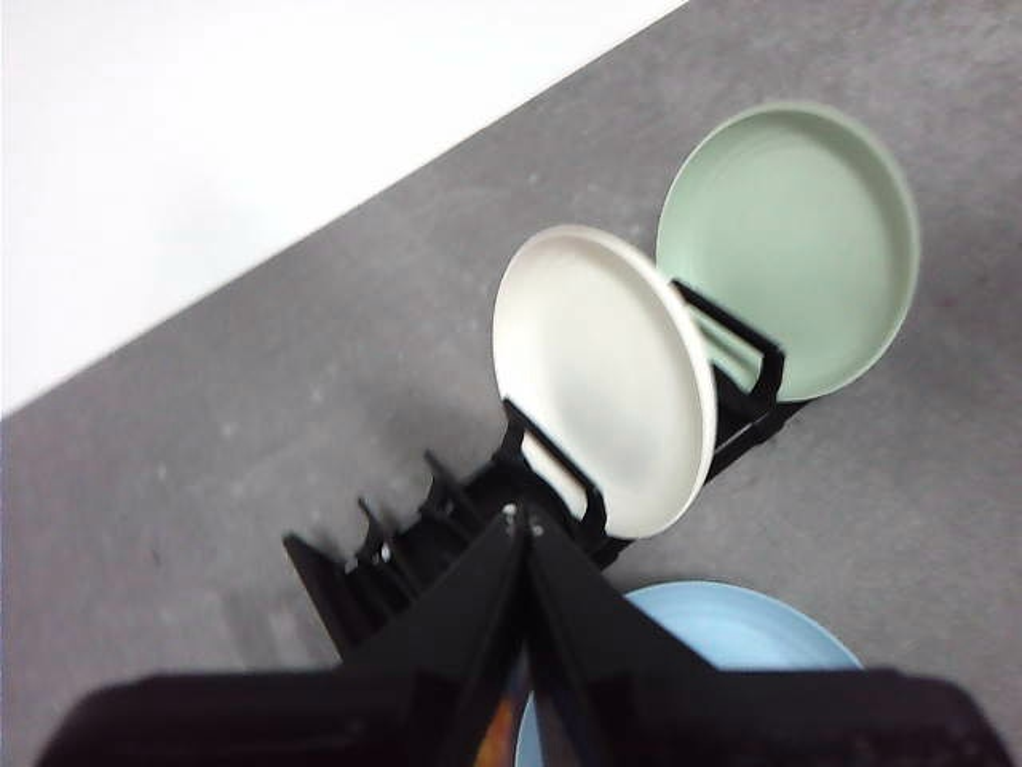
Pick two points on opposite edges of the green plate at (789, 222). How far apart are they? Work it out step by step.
Real span ≈ 18.7 cm
Edge pixels: (708, 138), (892, 337)
Apparent span = √((892 − 708)² + (337 − 138)²) = 271 px
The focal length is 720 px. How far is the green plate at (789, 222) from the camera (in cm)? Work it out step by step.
Depth = focal length × real span ÷ apparent span = 720 × 18.7 ÷ 271 = 49.7 cm
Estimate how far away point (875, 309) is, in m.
0.463
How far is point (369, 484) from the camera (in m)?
0.586
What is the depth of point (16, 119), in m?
0.604
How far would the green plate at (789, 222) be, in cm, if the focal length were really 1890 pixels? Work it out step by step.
Depth = focal length × real span ÷ apparent span = 1890 × 18.7 ÷ 271 = 130.4 cm
